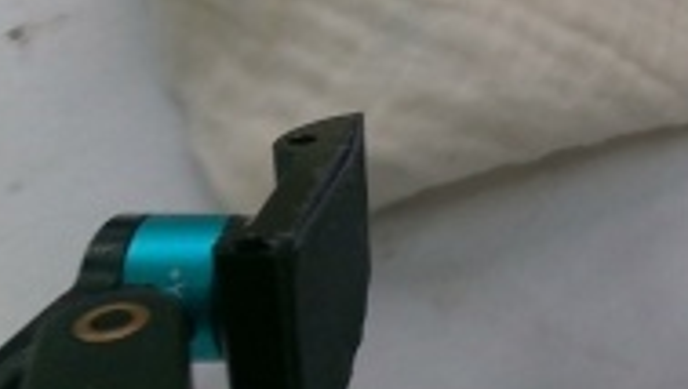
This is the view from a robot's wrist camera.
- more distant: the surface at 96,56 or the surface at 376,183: The surface at 96,56.
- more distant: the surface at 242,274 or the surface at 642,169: The surface at 642,169.
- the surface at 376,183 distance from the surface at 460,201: 2.3 cm.
